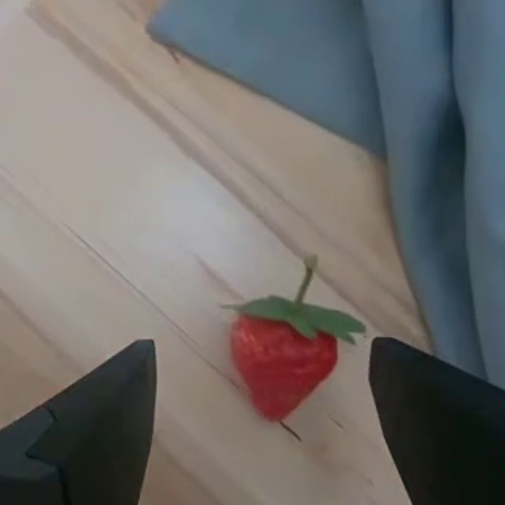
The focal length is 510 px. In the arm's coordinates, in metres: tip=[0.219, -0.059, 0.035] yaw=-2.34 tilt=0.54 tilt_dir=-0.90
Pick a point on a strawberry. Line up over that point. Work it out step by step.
Strawberry: at (283, 356)
Spot straight below the gripper: (244, 357)
Gap right in the image ≈ 0.011 m
Gap up in the image ≈ 0.001 m
Image right, in the arm's axes = (cos(yaw), sin(yaw)) = (cos(-2.34), sin(-2.34)) = (-0.696, -0.718)
Image up, in the arm's axes = (-sin(yaw), cos(yaw)) = (0.718, -0.696)
Move = gap right × image right + gap up × image up = 0.011 × (-0.696, -0.718) + 0.001 × (0.718, -0.696) = (-0.007, -0.009) m
Target = tip + move = (0.219, -0.059) + (-0.007, -0.009) = (0.212, -0.068) m
Distance to move = √((-0.007)² + (-0.009)²) = 0.011 m
Lined up before moving (within 0.02 m)? 0.011 < 0.02, so yes
